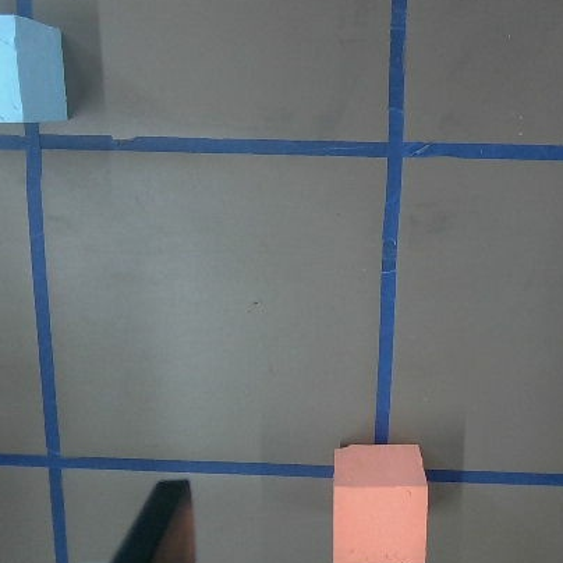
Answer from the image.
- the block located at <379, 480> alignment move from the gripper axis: right 0.5 in, down 4.4 in
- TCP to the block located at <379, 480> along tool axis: 9.8 in
